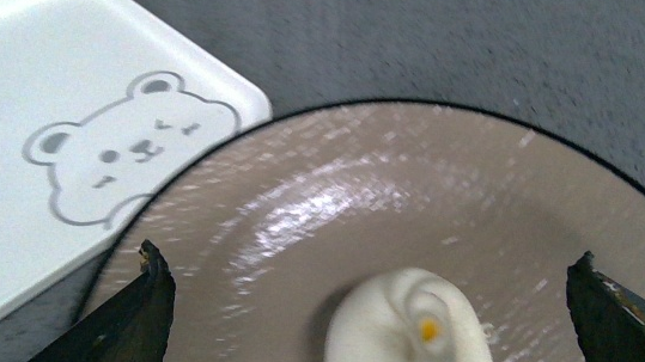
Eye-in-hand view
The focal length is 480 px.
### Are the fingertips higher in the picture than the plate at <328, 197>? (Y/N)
N.

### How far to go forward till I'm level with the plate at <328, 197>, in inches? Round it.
4 in ahead.

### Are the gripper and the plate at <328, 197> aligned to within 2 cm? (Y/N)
N.

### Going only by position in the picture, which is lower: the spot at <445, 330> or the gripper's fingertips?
The spot at <445, 330> is lower in the picture.

